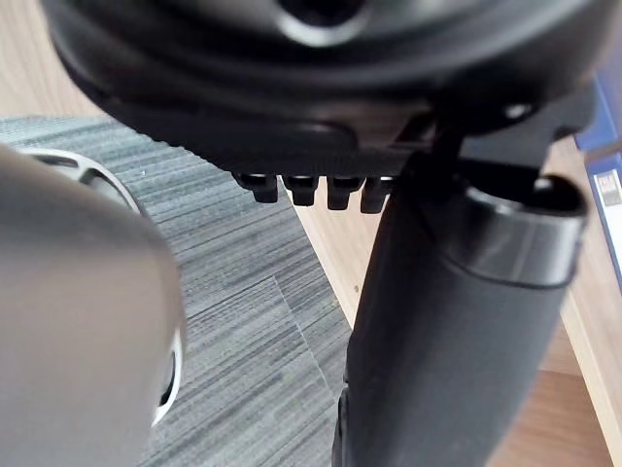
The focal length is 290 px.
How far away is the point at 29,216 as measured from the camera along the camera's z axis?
7.8 cm

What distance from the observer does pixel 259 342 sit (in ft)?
1.91

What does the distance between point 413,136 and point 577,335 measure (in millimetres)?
357

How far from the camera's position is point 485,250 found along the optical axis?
4.0cm

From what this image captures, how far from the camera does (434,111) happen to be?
0.04 meters

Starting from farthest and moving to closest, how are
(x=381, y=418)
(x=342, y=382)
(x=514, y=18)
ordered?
(x=342, y=382), (x=381, y=418), (x=514, y=18)

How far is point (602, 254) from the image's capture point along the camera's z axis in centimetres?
32.1

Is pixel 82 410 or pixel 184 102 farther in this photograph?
pixel 82 410

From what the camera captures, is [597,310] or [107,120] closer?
[597,310]

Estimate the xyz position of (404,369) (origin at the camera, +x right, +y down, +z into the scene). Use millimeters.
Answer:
(14, 21, 50)

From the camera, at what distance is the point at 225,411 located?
0.54 meters

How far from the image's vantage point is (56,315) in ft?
0.26

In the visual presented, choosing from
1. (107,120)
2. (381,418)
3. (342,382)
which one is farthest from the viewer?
(342,382)

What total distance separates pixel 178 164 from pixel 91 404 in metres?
0.54

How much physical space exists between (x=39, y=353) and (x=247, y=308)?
1.712 feet

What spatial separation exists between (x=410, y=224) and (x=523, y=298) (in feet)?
0.06

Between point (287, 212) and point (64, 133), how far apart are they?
402mm

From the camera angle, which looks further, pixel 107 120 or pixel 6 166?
pixel 107 120

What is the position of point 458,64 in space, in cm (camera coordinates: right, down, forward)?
(1.8, -2.4, 3.8)

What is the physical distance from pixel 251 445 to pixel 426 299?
647 millimetres

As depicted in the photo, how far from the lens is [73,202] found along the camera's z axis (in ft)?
0.32

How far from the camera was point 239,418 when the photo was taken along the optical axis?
1.806 ft

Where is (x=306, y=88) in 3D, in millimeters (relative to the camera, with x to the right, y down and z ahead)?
(-2, -23, 41)
